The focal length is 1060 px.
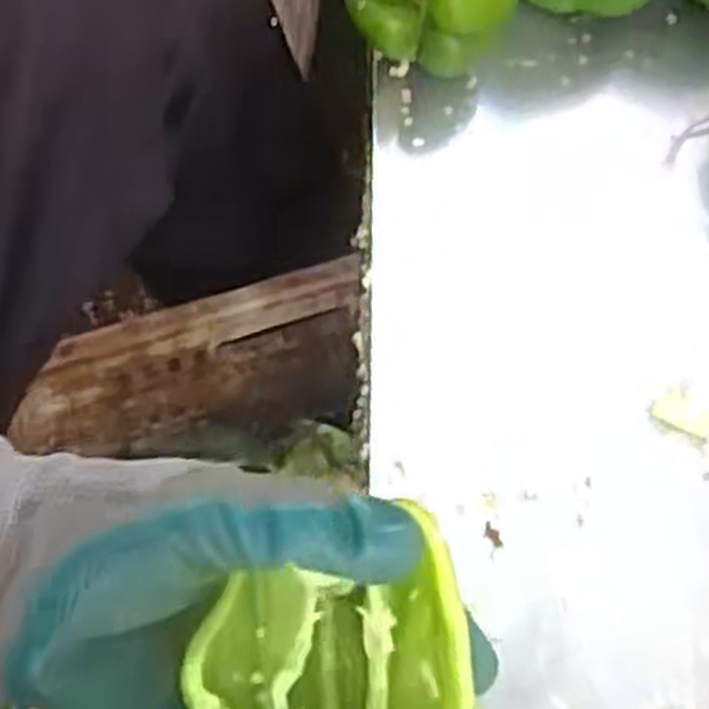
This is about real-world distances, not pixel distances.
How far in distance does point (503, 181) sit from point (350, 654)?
0.263 m

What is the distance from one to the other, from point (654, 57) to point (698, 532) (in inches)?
10.40

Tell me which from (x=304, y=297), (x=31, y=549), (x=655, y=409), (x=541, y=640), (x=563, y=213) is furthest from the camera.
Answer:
(x=304, y=297)

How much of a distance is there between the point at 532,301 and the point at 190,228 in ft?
0.713

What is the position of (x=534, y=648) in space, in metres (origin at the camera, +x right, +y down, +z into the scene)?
(0.069, 0.113, 0.421)

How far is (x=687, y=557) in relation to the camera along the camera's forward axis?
44.6 centimetres

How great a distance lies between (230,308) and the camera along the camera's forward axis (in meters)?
0.601

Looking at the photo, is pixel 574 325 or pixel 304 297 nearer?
pixel 574 325

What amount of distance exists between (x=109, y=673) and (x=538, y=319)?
0.827 feet

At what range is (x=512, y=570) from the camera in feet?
1.419

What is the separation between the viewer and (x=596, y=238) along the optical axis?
518 millimetres

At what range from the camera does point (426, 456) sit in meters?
0.444

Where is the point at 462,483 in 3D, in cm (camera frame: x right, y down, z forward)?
(4.4, 5.3, 44.5)

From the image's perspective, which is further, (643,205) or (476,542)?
(643,205)

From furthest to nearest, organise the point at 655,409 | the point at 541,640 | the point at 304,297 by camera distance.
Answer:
the point at 304,297 > the point at 655,409 > the point at 541,640

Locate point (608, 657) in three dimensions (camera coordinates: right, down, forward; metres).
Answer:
(0.098, 0.117, 0.423)

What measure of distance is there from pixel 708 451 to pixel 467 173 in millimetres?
170

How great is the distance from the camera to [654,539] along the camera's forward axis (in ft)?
1.463

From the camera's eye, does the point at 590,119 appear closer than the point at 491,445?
No

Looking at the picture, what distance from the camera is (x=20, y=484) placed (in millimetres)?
334

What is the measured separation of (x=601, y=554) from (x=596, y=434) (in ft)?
0.172

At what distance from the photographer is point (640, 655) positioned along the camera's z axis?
1.393ft

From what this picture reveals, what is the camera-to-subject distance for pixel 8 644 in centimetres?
32.0
